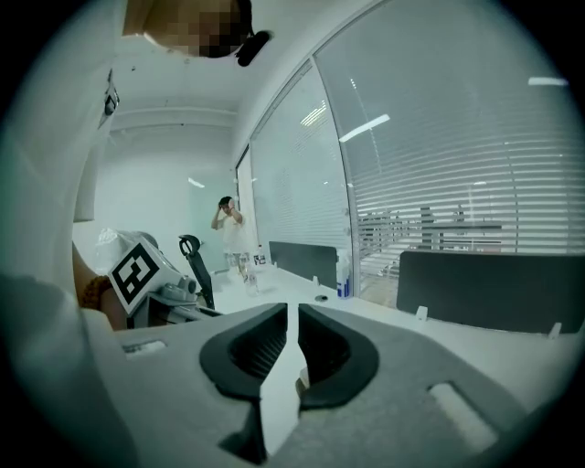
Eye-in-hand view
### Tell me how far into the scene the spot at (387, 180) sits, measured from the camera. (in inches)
18.6 in

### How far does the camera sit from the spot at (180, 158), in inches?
78.7 in

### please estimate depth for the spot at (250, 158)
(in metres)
1.651 m

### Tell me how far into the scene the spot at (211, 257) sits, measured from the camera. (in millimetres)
2321 mm

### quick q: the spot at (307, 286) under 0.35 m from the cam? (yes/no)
No

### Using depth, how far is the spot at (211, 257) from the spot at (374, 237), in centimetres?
259.9 cm

